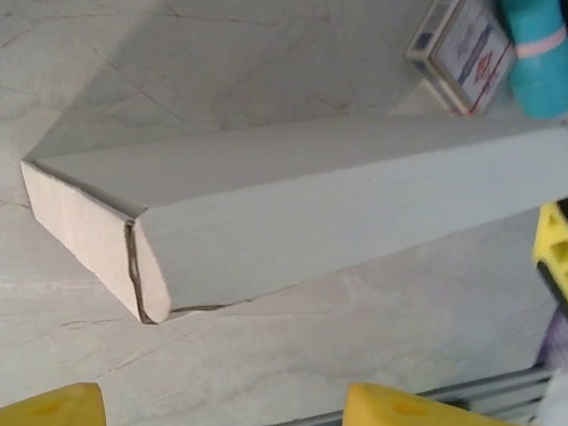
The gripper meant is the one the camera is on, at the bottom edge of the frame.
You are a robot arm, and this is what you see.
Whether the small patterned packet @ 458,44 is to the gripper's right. yes
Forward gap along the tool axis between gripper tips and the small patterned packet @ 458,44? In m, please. 0.272 m
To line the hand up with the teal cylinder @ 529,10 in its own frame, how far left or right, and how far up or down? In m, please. 0.213 m to the right / 0.058 m up
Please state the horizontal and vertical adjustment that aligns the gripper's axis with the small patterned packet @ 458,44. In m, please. 0.157 m to the right / 0.038 m up
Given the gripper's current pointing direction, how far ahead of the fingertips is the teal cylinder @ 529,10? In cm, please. 29.6 cm
